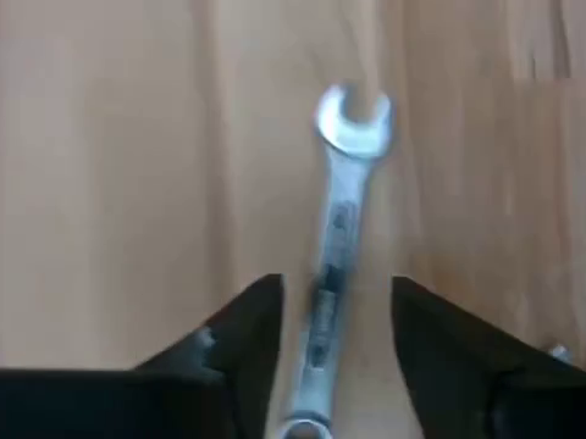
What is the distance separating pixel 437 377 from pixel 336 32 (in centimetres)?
10.0

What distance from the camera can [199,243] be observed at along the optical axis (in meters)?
0.123

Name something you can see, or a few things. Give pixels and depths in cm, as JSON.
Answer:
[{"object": "thin silver wrench", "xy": [336, 245], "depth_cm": 12.0}]

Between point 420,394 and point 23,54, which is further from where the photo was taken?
point 23,54

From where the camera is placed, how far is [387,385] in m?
0.121

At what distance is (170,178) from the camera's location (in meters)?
0.123

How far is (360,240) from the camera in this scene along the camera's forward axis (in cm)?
12.0

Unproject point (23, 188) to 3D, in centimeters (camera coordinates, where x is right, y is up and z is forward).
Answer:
(-8.5, 1.0, 12.5)

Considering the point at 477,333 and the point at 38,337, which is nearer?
the point at 477,333

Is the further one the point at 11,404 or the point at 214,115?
the point at 214,115

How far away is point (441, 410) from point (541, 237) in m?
0.071

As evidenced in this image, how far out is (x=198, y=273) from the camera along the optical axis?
123 mm

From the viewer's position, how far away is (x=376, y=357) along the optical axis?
0.395 ft

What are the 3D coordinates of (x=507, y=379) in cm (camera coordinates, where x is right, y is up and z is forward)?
(3.1, -2.3, 5.6)

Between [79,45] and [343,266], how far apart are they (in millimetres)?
108

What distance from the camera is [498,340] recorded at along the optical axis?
6.7cm

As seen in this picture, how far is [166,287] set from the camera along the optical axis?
0.123 metres

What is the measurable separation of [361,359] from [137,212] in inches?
3.29
